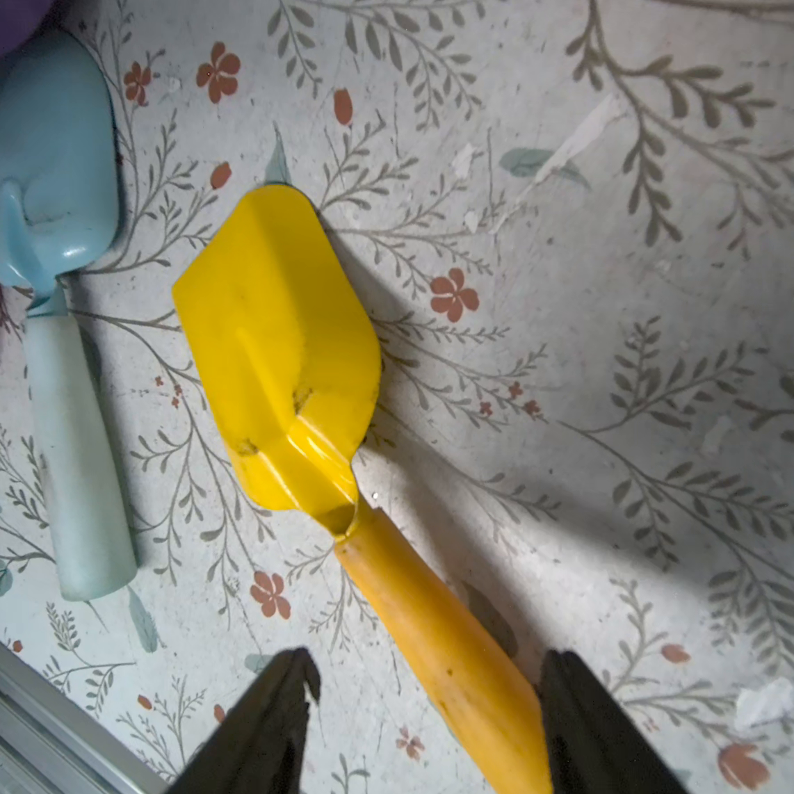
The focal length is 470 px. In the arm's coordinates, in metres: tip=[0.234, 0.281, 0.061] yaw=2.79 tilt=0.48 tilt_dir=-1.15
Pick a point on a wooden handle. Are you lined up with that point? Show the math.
Wooden handle: at (480, 693)
Where the gripper would land: (492, 562)
Gap right in the picture ~ 0.003 m
Gap up in the picture ~ -0.022 m
Picture right, in the arm's axes = (cos(yaw), sin(yaw)) = (cos(2.79), sin(2.79)) = (-0.939, 0.344)
Picture up, in the arm's axes = (-sin(yaw), cos(yaw)) = (-0.344, -0.939)
Move = gap right * picture right + gap up * picture up = 0.003 * (-0.939, 0.344) + (-0.022) * (-0.344, -0.939) = (0.005, 0.022) m
New position = tip + move = (0.234, 0.281) + (0.005, 0.022) = (0.239, 0.303) m
Length of the move = sqrt(0.005**2 + 0.022**2) = 0.023 m
Lined up (within 0.02 m)? 0.023 >= 0.02, so no
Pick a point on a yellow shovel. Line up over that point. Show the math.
Yellow shovel: at (281, 337)
Where the gripper would land: (492, 562)
Gap right in the picture ~ -0.053 m
Gap up in the picture ~ 0.064 m
Picture right, in the arm's axes = (cos(yaw), sin(yaw)) = (cos(2.79), sin(2.79)) = (-0.939, 0.344)
Picture up, in the arm's axes = (-sin(yaw), cos(yaw)) = (-0.344, -0.939)
Move = gap right * picture right + gap up * picture up = -0.053 * (-0.939, 0.344) + 0.064 * (-0.344, -0.939) = (0.028, -0.078) m
New position = tip + move = (0.234, 0.281) + (0.028, -0.078) = (0.262, 0.203) m
Length of the move = sqrt(0.028**2 + (-0.078)**2) = 0.083 m
Lined up before the move (within 0.02 m)? 0.083 >= 0.02, so no
